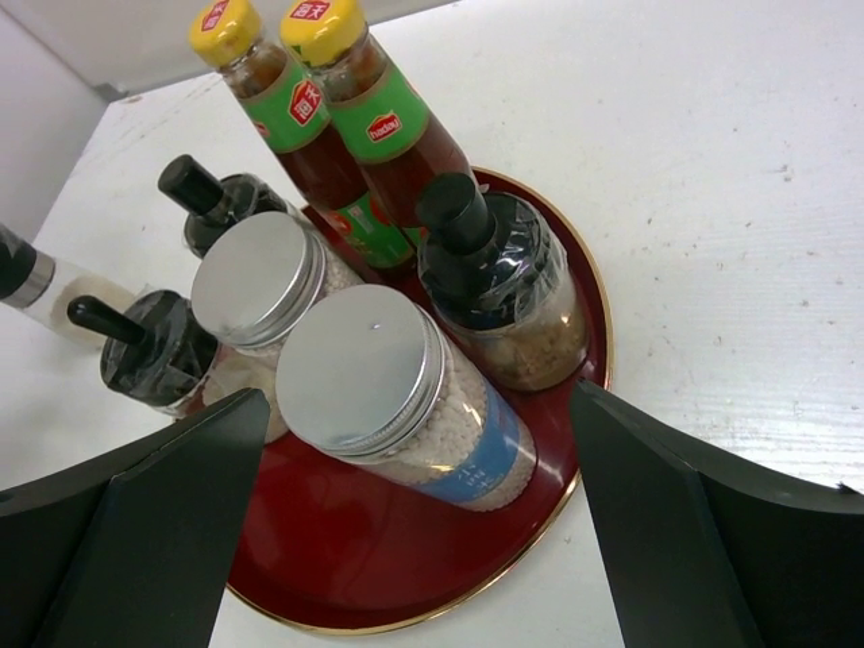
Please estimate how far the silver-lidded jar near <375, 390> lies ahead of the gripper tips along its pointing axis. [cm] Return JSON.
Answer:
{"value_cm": 0.9}
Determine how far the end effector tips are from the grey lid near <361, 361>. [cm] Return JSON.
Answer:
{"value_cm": 2.9}
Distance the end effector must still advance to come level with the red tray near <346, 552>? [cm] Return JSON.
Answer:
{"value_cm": 1.6}
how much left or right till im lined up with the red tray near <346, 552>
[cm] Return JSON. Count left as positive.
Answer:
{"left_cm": 4.6}
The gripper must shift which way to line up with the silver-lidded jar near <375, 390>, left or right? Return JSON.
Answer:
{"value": "left"}
